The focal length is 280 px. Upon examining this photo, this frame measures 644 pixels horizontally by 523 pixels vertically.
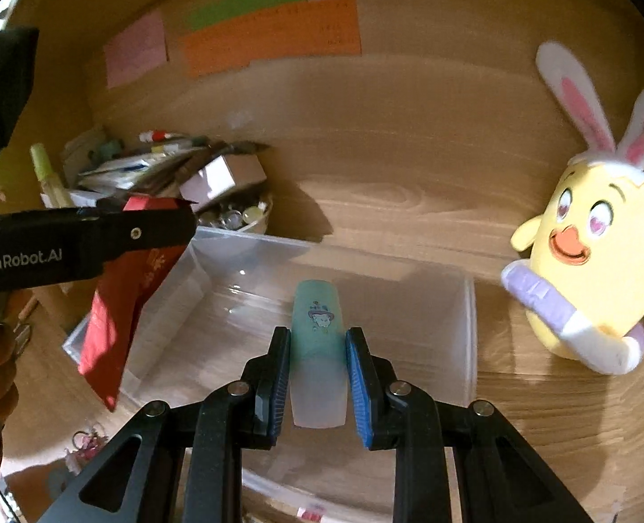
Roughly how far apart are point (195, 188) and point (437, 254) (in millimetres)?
282

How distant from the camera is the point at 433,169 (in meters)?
0.255

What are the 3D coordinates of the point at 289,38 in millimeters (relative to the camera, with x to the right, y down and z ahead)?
(-30, -222, 205)

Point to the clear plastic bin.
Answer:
(470, 329)

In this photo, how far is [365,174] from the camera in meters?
0.283

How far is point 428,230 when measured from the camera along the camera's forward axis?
298 millimetres

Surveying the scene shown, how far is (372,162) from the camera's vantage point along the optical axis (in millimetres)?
272

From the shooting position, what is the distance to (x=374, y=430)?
62 mm

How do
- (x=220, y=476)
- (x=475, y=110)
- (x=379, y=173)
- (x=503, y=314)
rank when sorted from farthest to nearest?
1. (x=379, y=173)
2. (x=503, y=314)
3. (x=475, y=110)
4. (x=220, y=476)

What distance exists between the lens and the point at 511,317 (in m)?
0.221

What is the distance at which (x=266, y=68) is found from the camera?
9.16 inches

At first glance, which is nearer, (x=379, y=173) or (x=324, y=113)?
(x=324, y=113)

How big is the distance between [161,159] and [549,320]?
36.3 centimetres

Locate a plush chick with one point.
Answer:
(602,276)

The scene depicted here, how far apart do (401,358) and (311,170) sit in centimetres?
21.5

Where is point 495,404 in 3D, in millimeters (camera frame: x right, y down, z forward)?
(135, 109, 161)

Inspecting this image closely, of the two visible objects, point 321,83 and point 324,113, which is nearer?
point 321,83

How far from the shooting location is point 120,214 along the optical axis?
0.089m

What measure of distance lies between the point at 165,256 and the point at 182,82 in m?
0.269
